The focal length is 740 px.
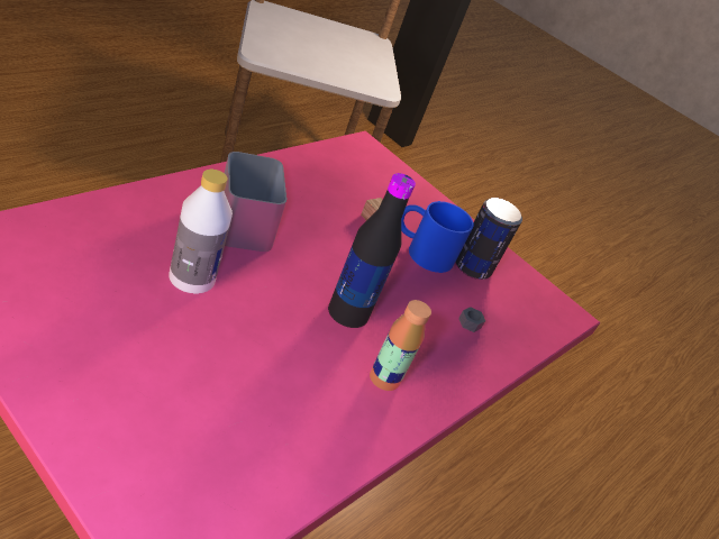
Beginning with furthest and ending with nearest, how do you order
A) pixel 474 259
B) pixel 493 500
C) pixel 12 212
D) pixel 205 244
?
pixel 493 500
pixel 474 259
pixel 12 212
pixel 205 244

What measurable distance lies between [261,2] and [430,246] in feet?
4.249

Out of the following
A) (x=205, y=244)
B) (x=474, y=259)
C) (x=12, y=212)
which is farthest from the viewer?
(x=474, y=259)

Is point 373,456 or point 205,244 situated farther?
point 205,244

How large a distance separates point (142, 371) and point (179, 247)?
0.556ft

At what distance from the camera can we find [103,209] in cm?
104.7

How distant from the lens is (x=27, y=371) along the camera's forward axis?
2.656 ft

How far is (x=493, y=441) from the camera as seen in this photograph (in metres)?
1.770

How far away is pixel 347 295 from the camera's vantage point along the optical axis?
0.989 metres

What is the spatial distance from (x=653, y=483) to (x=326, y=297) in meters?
1.202

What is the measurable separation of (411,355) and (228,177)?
366 millimetres

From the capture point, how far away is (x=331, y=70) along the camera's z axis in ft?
6.401

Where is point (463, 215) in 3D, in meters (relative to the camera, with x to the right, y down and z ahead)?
(0.166, -0.087, 1.183)

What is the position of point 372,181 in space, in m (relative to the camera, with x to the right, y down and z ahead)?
(0.023, -0.158, 1.325)

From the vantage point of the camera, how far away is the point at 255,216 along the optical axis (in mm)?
1039

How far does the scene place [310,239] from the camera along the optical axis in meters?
1.141

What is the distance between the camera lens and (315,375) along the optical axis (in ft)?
3.065

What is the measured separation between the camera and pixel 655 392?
2.103m

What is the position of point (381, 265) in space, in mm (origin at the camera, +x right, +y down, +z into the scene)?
(28, -5, 951)

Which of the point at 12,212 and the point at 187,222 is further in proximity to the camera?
the point at 12,212

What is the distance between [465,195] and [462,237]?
1496mm

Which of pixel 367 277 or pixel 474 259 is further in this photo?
pixel 474 259

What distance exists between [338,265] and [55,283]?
399mm
